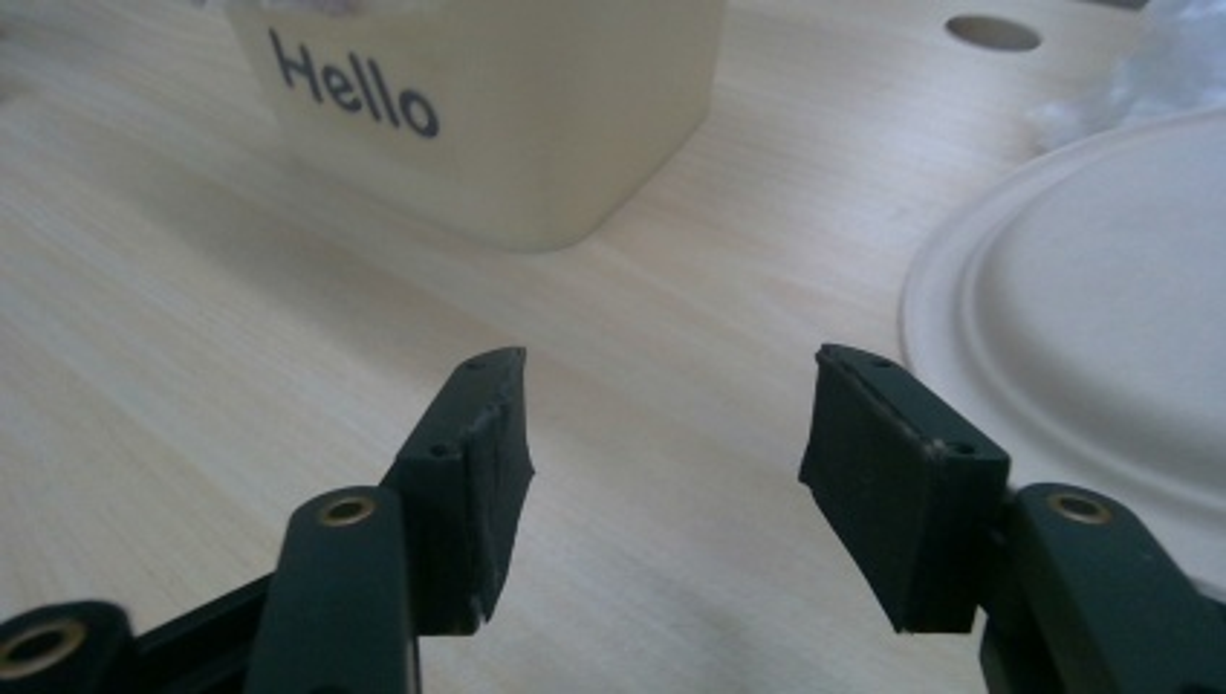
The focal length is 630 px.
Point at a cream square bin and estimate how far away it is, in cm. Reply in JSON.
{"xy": [495, 108], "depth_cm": 16.9}
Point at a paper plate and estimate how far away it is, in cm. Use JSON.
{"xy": [1065, 296], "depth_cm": 16.7}
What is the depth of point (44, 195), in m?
0.24
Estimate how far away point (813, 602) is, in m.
0.14
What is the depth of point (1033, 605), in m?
0.06
